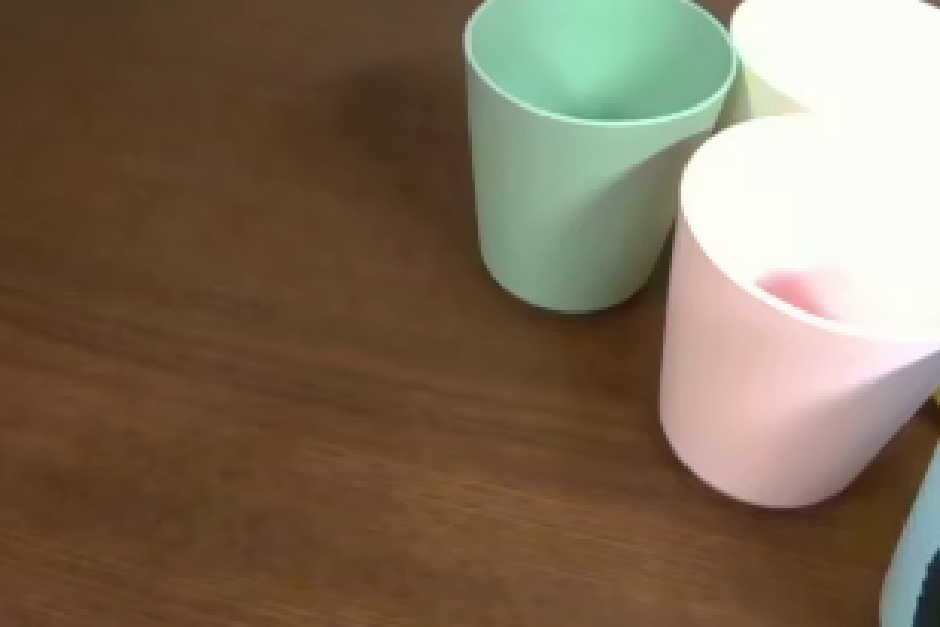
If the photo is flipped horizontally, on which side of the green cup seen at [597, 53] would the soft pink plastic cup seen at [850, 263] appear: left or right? left
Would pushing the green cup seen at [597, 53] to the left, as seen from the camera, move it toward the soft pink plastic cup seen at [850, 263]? no
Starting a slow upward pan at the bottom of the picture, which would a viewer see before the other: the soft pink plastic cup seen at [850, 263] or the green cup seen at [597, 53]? the soft pink plastic cup
